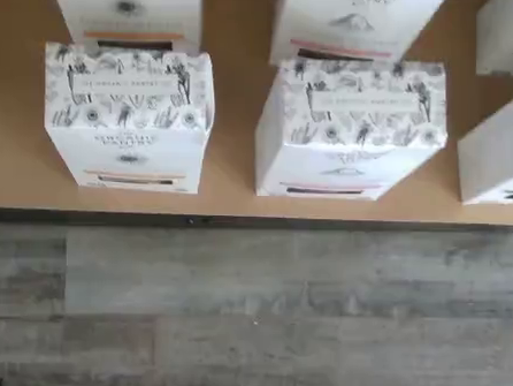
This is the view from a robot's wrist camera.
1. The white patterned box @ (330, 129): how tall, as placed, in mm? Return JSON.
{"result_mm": 184}
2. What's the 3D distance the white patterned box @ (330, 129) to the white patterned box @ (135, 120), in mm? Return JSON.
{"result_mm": 144}
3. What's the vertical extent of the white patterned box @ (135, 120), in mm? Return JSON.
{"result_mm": 191}
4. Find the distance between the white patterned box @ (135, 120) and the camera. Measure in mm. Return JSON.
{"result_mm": 508}
